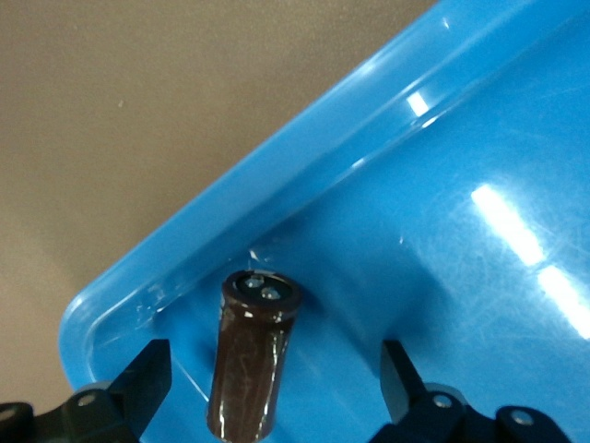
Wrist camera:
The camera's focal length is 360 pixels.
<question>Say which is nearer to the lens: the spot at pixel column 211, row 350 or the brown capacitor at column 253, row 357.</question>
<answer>The brown capacitor at column 253, row 357.</answer>
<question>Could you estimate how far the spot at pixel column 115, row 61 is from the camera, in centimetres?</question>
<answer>About 13.7 cm.</answer>
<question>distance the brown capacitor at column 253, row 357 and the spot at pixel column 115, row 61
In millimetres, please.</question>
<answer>About 123 mm.</answer>
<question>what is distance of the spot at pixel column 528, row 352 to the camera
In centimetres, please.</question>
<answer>About 13.1 cm.</answer>
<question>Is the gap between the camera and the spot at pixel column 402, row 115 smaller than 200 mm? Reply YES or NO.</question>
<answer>YES.</answer>
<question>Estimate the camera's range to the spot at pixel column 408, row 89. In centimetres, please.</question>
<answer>About 9.1 cm.</answer>
